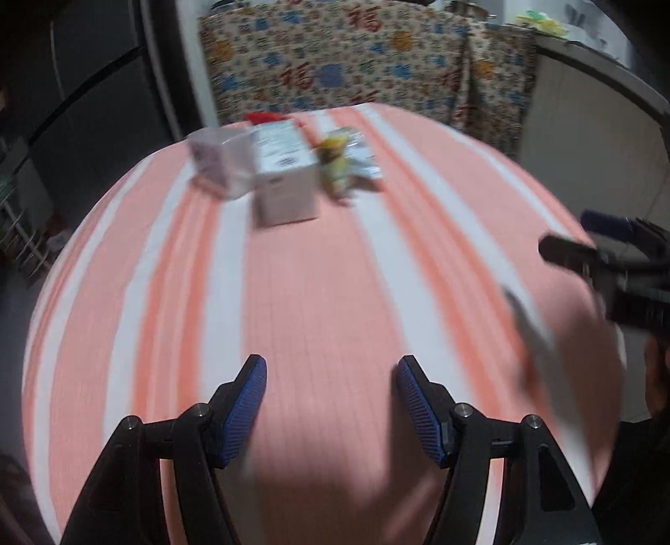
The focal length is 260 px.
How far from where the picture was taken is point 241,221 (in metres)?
0.181

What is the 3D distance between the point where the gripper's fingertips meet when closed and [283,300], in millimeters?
39

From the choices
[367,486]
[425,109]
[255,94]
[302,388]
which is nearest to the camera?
[367,486]

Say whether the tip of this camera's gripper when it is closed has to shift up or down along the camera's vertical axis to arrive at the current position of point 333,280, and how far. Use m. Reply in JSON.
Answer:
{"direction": "up", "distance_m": 0.040}

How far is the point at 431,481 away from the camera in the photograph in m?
0.079

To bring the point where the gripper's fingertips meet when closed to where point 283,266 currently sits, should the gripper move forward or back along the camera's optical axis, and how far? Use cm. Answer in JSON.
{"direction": "forward", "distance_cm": 2.2}

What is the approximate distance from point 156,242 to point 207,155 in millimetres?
91

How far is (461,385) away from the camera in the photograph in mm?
104

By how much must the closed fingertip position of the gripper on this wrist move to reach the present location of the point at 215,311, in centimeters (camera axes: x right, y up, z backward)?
(-6.4, 2.3, -0.4)

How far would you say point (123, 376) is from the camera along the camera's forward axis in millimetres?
109

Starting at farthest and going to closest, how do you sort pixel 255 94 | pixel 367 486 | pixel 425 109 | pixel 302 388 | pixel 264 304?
1. pixel 425 109
2. pixel 255 94
3. pixel 264 304
4. pixel 302 388
5. pixel 367 486

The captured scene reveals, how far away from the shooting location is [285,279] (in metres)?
0.146

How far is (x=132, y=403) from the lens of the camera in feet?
0.328

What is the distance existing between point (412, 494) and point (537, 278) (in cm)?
16.0

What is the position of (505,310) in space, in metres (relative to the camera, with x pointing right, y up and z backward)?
(0.106, -0.012, -0.126)

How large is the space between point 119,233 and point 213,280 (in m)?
0.152

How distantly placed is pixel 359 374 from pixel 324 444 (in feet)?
0.118

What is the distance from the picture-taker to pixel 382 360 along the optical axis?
11.5 cm

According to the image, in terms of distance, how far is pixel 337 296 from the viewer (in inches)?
5.45

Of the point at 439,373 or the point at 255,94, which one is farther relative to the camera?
the point at 255,94

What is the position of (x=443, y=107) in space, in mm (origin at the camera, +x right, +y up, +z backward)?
(453, 719, -743)

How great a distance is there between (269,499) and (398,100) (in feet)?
3.444

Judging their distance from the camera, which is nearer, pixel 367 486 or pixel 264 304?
pixel 367 486

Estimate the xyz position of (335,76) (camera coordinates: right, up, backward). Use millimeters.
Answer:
(21, 711, -635)

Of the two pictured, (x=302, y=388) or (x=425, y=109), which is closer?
(x=302, y=388)

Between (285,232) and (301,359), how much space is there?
91 mm

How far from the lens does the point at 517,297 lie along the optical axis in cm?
13.0
